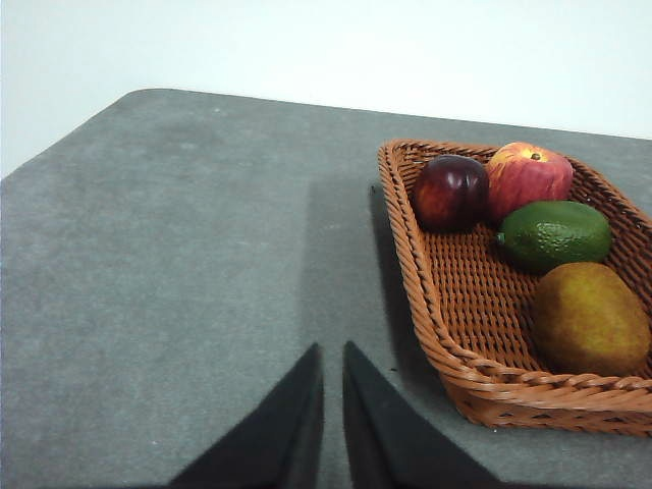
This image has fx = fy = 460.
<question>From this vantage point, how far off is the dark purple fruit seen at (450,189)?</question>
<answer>0.369 metres.</answer>
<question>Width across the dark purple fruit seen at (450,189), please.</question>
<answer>0.062 metres.</answer>
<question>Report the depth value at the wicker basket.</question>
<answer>0.221 metres.</answer>
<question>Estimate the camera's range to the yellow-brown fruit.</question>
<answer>0.254 metres.</answer>
